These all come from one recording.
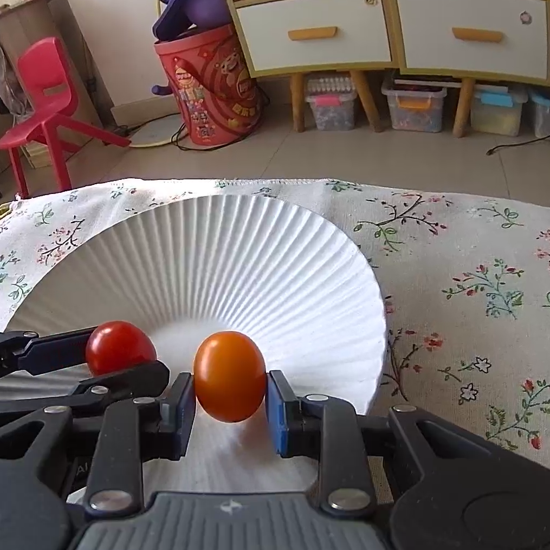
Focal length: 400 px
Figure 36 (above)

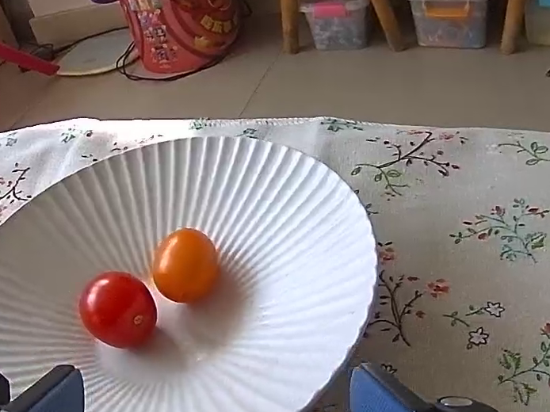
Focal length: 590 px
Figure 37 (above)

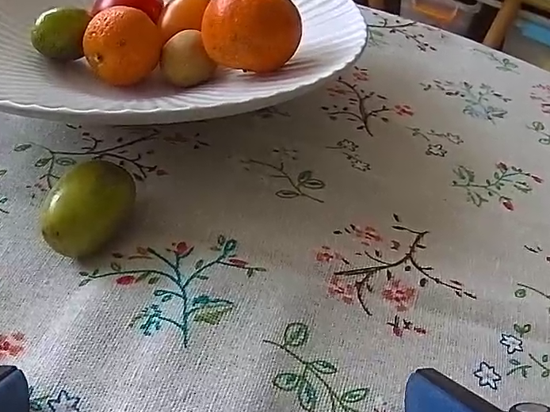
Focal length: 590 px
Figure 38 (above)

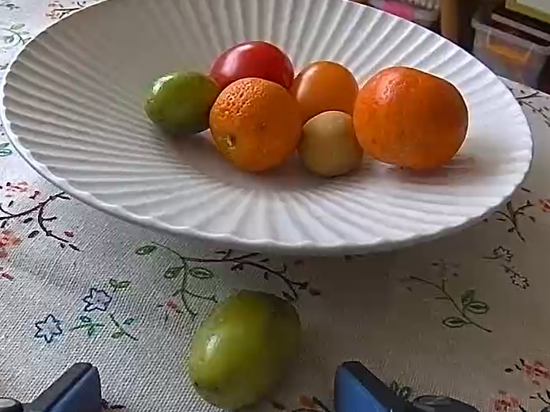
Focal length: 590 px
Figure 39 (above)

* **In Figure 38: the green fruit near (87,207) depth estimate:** 7.1 in
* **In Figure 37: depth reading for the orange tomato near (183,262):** 10.7 in
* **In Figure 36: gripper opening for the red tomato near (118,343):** 1.3 in
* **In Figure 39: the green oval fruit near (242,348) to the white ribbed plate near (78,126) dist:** 4.3 in
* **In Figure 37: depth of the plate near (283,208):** 11.3 in
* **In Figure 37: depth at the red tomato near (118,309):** 10.2 in
